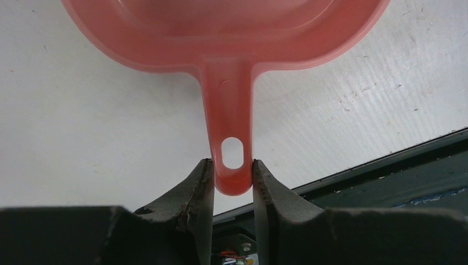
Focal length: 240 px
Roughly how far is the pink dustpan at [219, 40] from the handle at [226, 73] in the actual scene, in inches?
1.2
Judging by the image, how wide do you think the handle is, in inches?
0.9
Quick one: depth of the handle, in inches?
4.5
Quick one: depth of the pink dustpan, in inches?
5.3
